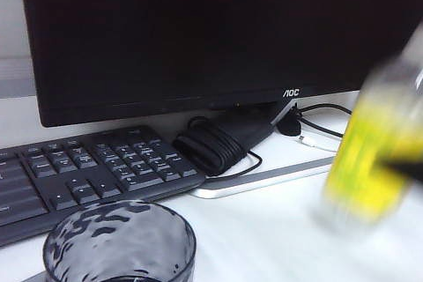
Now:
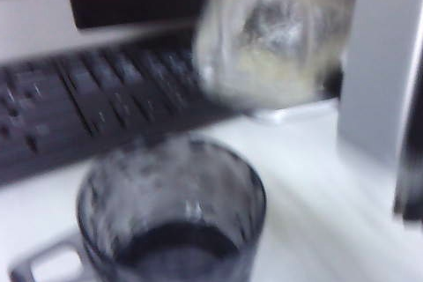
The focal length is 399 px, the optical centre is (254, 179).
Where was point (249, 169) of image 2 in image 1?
[184, 221]
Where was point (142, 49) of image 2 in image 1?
[96, 143]
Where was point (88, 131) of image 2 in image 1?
[46, 209]
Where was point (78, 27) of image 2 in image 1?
[43, 125]
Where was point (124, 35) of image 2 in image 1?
[81, 133]
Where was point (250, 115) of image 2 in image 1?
[190, 192]
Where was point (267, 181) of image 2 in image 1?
[206, 247]
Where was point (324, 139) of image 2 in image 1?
[256, 212]
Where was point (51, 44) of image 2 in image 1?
[14, 138]
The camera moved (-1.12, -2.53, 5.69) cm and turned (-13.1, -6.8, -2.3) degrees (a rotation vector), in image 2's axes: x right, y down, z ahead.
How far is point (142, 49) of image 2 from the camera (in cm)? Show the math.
Match in image 1: (96, 143)
Lens distortion: small
Without the rotation = (96, 143) rotated by (13.1, 6.8, 2.3) degrees = (146, 45)
Disparity in x = 146 - 142 = 4 px, too small to triangulate
Depth ~ 38.1 cm
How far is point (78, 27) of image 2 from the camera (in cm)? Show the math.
Match in image 1: (43, 125)
Lens distortion: small
Without the rotation = (43, 125) rotated by (13.1, 6.8, 2.3) degrees = (94, 25)
Disparity in x = 94 - 78 = 16 px
Pixels from centre = 94 - 254 = -160 px
Depth = (focal length * move right - pixels from centre * move ahead) / disparity = (399 * (-1.12) - (-160) * 5.69) / 16 = (-446.88 - (-910.4)) / 16 = 463.52 / 16 = 29.0 cm
